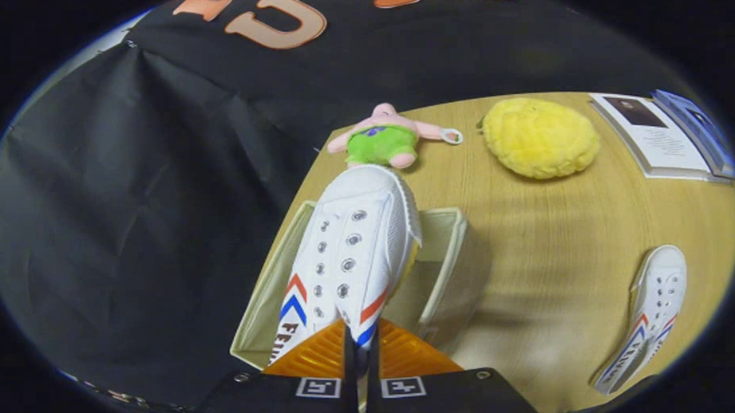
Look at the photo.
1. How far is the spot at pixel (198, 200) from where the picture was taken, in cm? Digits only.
78.1
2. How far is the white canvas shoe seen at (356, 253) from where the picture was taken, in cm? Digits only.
13.1
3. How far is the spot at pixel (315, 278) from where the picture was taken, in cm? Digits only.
14.3
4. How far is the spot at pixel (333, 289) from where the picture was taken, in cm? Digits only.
13.1
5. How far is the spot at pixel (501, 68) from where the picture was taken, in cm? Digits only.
50.5
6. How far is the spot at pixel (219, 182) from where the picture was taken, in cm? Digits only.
84.8
